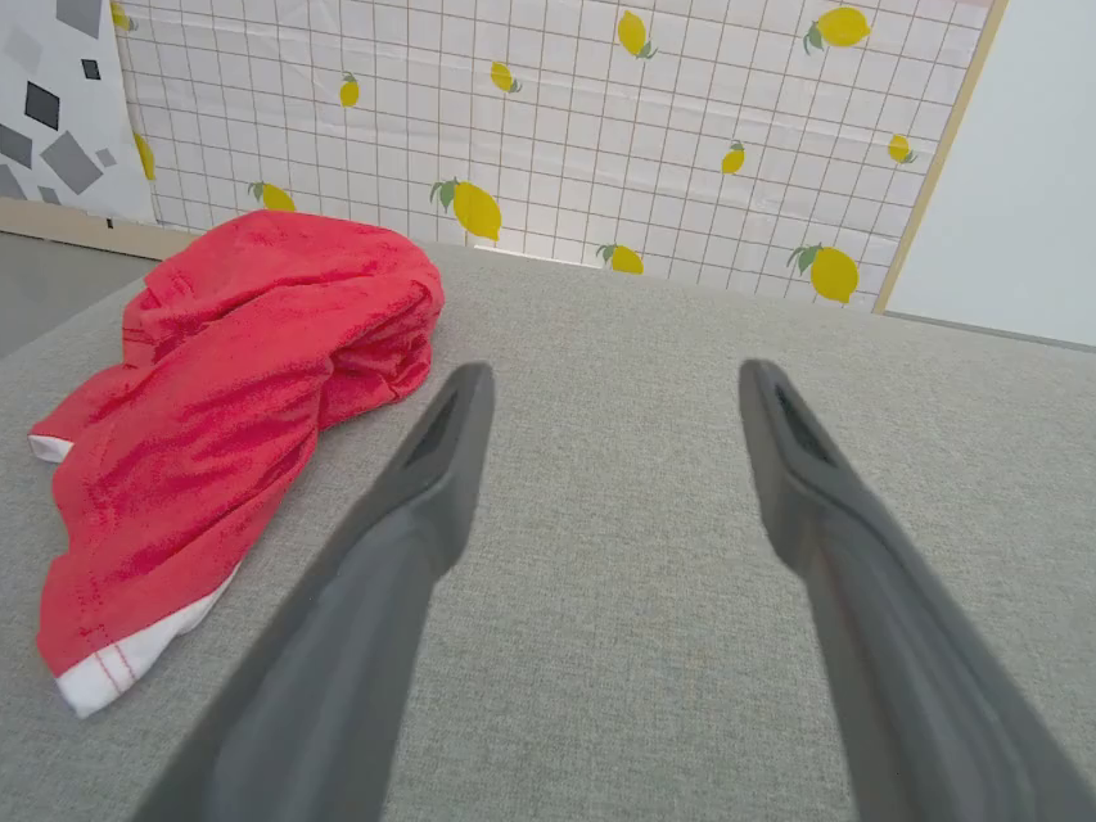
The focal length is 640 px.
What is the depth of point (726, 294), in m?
0.517
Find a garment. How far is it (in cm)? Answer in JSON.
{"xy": [220, 397], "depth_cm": 25.8}
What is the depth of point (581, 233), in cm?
105.5
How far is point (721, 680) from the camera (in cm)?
23.0
